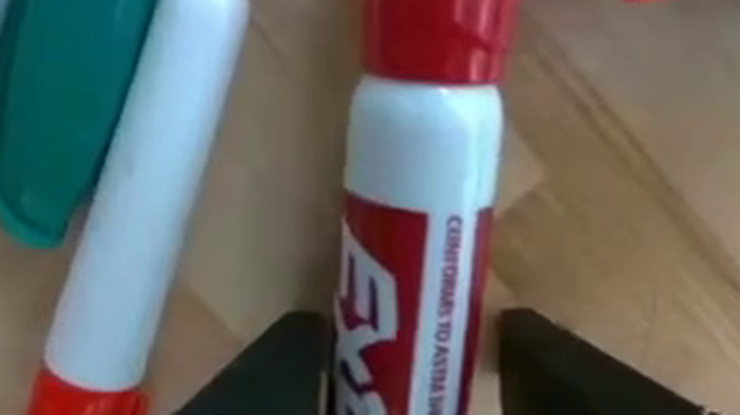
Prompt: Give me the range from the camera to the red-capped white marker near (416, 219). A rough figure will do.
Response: 9 cm.

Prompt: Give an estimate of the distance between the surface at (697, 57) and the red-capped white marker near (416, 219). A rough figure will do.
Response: 4 cm.

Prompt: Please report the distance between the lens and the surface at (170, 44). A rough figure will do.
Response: 9 cm.

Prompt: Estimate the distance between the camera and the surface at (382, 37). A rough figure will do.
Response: 8 cm.

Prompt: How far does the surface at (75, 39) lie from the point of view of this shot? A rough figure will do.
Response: 9 cm.

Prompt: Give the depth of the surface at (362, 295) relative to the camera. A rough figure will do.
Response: 9 cm.

